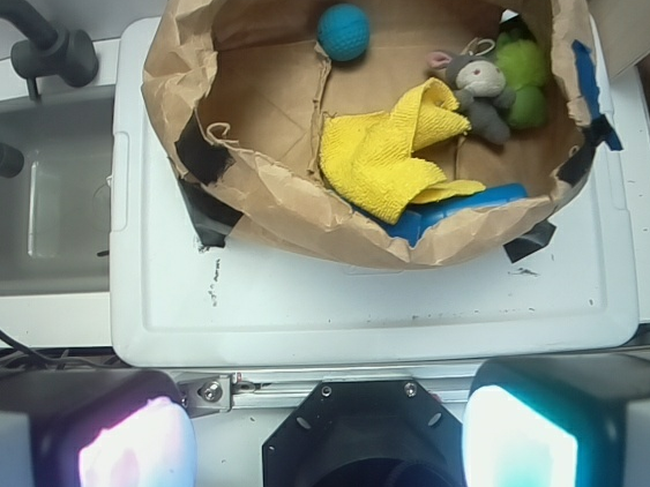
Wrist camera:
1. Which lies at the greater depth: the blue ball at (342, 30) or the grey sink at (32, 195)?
the grey sink
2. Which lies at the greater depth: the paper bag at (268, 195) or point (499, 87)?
point (499, 87)
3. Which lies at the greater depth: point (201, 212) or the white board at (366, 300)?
the white board at (366, 300)
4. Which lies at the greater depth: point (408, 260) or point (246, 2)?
point (246, 2)
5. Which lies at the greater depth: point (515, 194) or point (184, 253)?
point (184, 253)
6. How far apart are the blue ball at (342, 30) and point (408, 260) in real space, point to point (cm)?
19.3 cm
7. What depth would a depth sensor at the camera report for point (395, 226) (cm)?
23.7 cm
